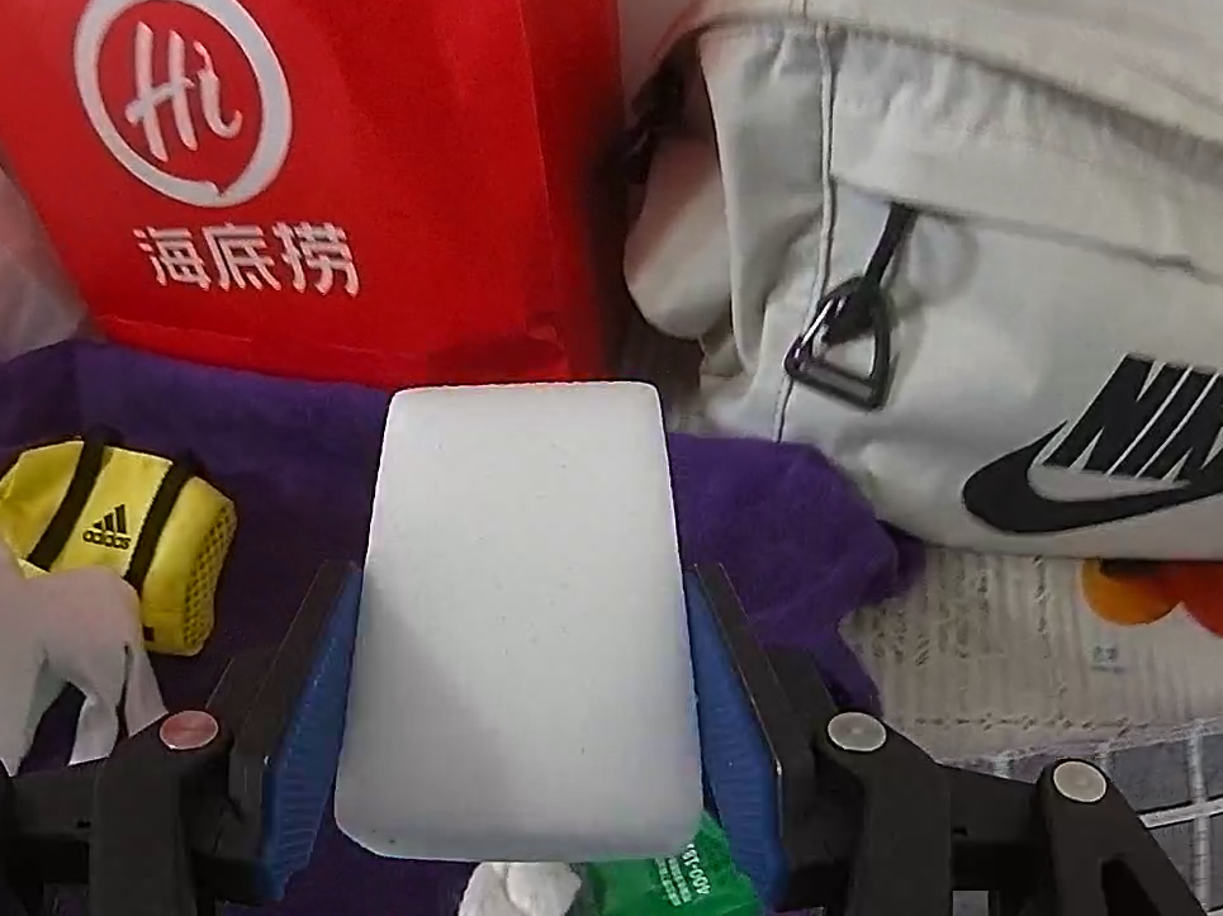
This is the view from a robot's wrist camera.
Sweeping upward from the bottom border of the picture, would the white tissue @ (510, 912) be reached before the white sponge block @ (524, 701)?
Yes

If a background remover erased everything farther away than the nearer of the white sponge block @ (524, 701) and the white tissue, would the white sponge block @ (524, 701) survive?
Yes

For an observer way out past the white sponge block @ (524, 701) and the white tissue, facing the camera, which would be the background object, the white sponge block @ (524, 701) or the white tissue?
The white sponge block

